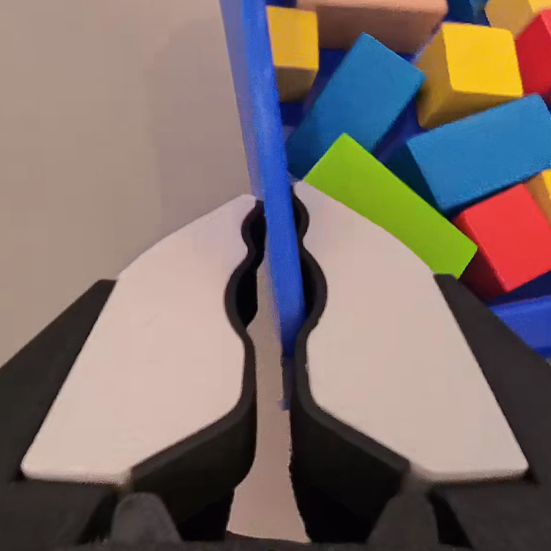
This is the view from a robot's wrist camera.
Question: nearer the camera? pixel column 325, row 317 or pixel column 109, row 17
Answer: pixel column 325, row 317

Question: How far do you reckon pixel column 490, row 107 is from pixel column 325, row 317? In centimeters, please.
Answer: 14.8 centimeters

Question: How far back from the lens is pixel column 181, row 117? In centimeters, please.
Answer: 31.2 centimeters

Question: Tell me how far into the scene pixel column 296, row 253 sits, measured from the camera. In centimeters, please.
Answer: 10.4 centimeters

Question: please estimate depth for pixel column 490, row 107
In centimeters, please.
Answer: 19.2 centimeters

